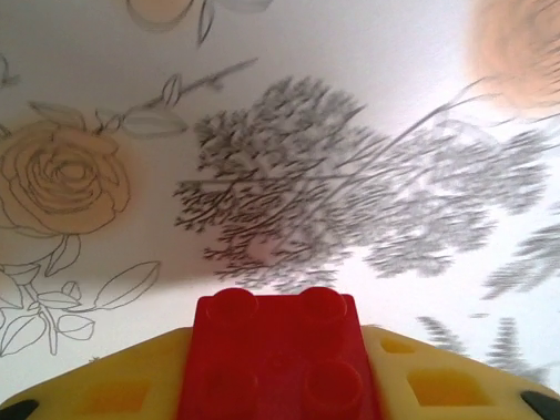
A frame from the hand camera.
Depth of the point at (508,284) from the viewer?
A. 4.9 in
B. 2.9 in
A.
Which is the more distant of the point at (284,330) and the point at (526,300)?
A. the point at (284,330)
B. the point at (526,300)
B.
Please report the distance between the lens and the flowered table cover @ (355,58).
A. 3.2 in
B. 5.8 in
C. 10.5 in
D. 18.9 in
A.
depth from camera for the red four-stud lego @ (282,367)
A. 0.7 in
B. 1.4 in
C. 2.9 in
C.
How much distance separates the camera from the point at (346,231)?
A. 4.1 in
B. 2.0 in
A.
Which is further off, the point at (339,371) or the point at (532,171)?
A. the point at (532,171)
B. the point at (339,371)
A.
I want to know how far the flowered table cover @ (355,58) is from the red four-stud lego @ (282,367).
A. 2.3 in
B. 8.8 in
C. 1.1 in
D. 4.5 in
A.
